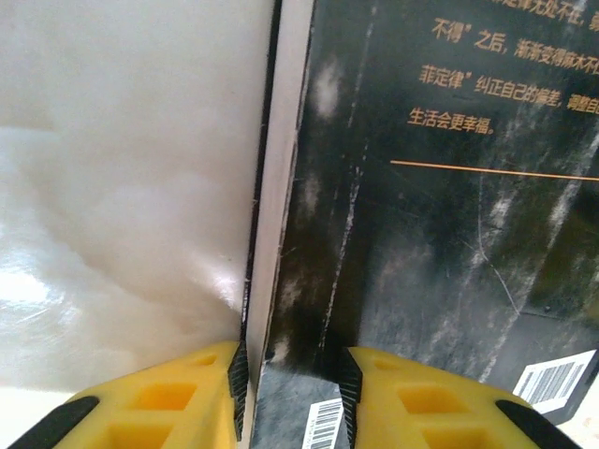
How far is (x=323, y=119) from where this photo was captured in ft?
0.20

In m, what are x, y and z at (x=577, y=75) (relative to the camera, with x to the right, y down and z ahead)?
(0.059, -0.032, 0.076)

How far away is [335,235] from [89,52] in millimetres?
53

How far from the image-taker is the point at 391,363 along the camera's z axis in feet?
0.26

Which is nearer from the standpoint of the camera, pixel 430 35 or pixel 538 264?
pixel 430 35

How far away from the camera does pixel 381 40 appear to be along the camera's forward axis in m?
0.06

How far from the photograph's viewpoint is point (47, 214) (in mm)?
68

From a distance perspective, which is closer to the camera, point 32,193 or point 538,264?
point 32,193

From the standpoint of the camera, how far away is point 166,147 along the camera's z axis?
0.230ft

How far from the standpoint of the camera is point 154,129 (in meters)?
0.07

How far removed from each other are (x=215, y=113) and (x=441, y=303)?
0.07 metres

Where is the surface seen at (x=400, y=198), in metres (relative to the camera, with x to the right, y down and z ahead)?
(0.021, -0.006, 0.074)

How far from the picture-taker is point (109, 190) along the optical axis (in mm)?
70

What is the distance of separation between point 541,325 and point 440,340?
40 millimetres

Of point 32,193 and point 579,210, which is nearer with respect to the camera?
point 32,193

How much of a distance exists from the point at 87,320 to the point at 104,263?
14 mm

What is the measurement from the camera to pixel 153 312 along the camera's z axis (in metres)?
0.08

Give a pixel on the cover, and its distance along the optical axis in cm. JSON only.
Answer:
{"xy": [421, 234], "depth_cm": 8.0}
